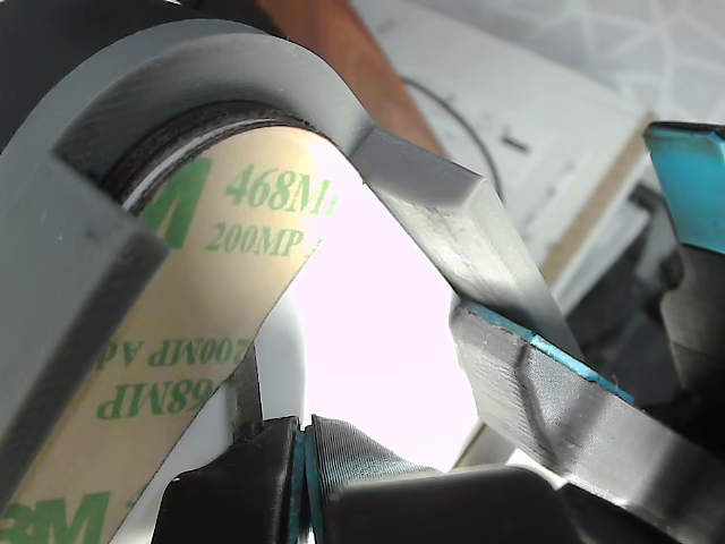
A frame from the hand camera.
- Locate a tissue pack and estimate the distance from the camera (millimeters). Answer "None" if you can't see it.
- None
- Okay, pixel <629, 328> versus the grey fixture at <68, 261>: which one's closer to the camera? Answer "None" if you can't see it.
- I'd say the grey fixture at <68, 261>.
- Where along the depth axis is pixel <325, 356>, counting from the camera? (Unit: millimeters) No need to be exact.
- Around 127 millimetres.
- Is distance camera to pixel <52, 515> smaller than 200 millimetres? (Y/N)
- Y
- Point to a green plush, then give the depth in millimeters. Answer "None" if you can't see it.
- None
